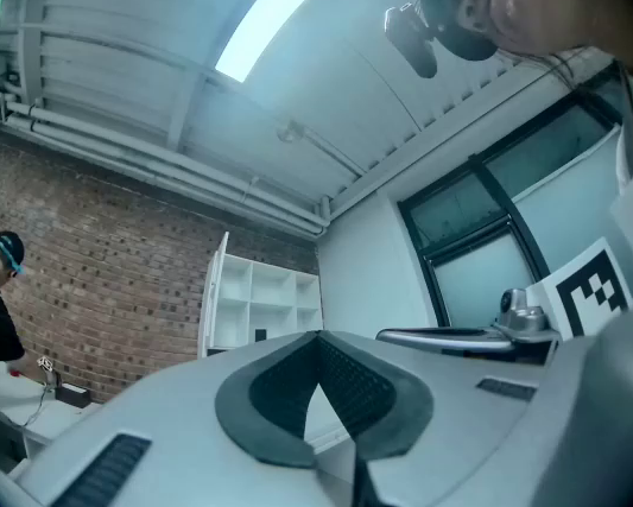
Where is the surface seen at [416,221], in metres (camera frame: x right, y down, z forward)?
(1.074, -0.337, 1.768)

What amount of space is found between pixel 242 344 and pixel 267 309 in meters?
0.412

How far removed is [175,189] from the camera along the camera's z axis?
4.526 feet

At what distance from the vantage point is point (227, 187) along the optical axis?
1.480 m

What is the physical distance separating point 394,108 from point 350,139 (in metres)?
0.491

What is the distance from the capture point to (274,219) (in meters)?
1.900

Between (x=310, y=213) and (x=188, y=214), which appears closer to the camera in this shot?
(x=188, y=214)

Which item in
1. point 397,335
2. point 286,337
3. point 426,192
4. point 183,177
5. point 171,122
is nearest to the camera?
point 286,337

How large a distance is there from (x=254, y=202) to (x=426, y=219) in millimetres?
1752

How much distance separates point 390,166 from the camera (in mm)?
1640

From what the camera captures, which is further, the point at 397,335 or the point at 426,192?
the point at 426,192

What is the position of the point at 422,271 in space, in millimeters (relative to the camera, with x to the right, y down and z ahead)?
(960, 169, 1499)

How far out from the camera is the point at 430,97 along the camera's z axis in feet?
3.600

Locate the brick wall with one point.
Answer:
(108, 262)

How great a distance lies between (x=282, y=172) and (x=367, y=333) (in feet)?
5.983

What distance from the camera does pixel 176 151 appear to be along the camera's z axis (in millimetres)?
1173

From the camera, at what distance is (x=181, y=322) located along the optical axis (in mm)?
1091

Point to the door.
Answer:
(213, 293)

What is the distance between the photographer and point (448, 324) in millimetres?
1265
